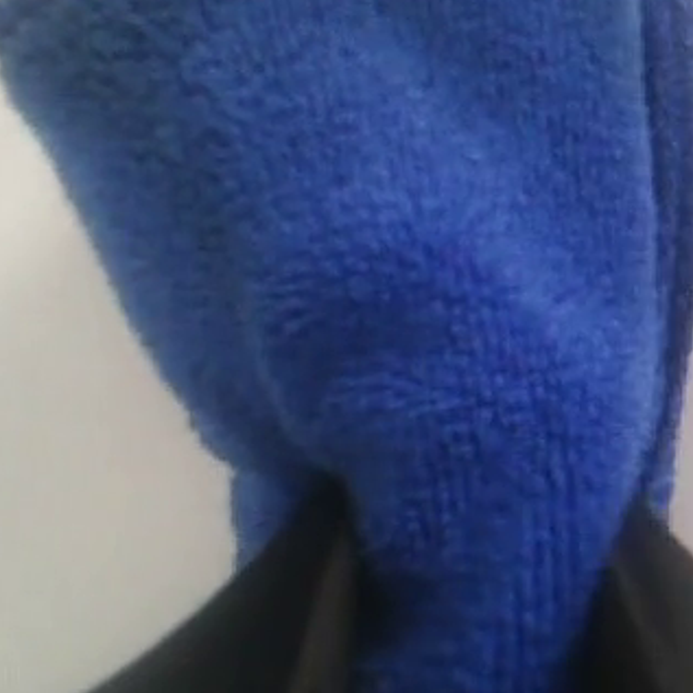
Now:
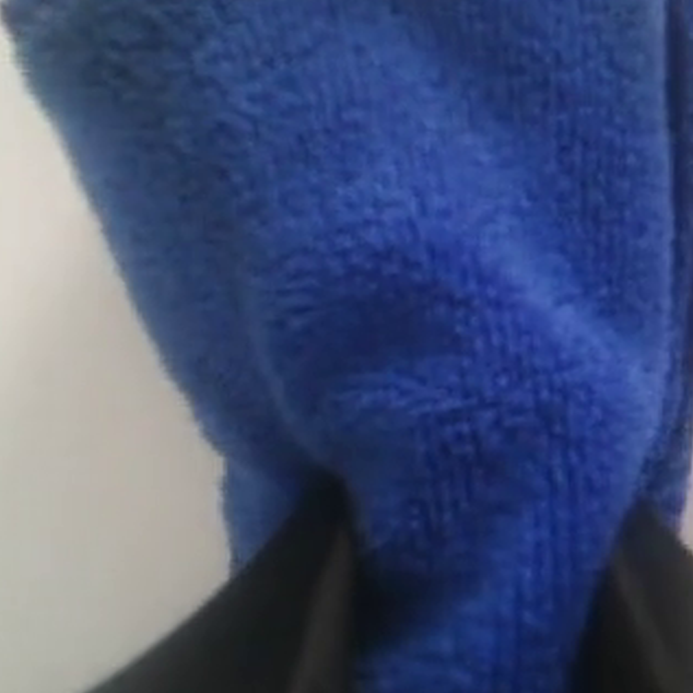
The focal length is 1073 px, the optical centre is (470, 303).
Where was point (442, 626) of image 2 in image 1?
moved
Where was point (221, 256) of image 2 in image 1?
moved
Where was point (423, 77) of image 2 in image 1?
moved
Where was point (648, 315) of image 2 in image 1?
moved
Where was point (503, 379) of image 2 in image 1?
moved
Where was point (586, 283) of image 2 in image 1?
moved
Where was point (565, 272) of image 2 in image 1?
moved
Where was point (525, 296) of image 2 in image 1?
moved
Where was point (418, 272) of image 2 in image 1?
moved
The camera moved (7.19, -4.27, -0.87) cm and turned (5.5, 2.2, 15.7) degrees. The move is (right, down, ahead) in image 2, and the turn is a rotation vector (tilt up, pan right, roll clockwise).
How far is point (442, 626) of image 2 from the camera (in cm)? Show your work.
Match in image 1: it moved, so can't triangulate
Depth by eye ≈ 9.7 cm
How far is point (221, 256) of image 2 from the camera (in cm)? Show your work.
Match in image 1: it moved, so can't triangulate
Depth by eye ≈ 10.0 cm
